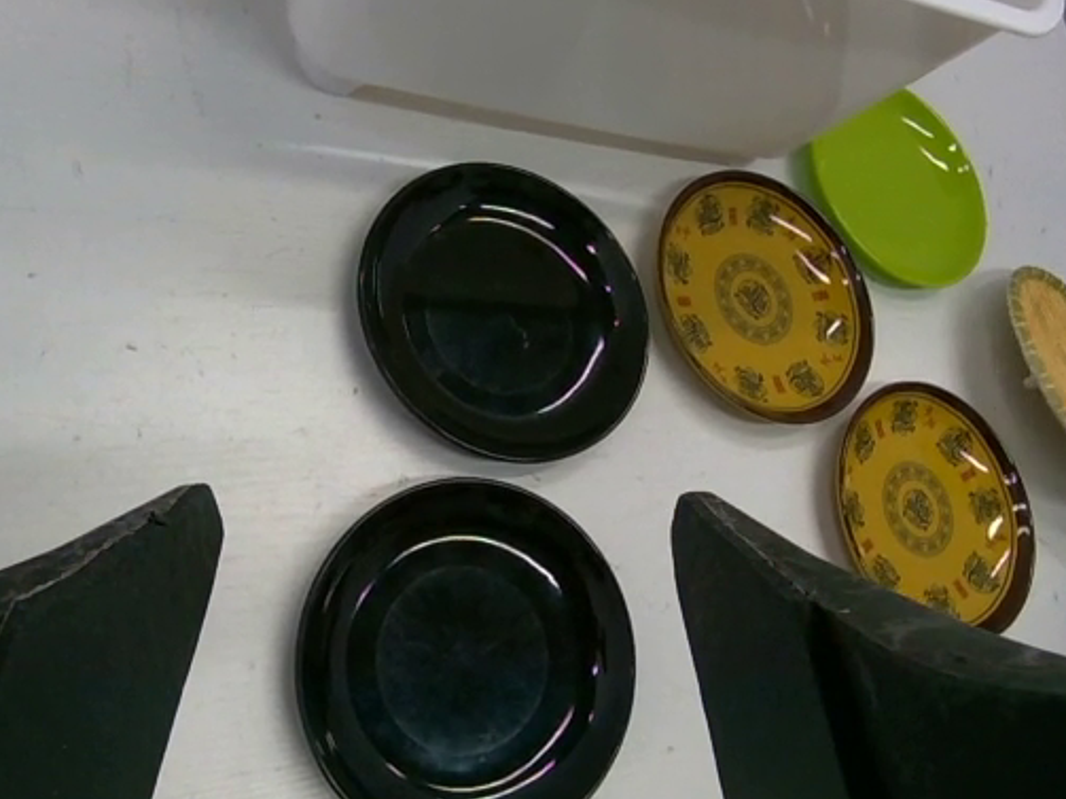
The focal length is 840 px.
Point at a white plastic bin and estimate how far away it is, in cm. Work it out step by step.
Location: (649, 20)
Edges: (291, 27), (1052, 27)
Apparent size = 1052 − 291 = 761 px
Real size ≈ 32.9 cm
Depth = focal length × real size / apparent size = 840 × 32.9 / 761 = 36.3 cm
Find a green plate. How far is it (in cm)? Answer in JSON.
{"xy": [899, 185], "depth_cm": 54.8}
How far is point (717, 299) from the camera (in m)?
0.46
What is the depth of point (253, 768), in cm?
31.4
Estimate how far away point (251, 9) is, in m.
0.40
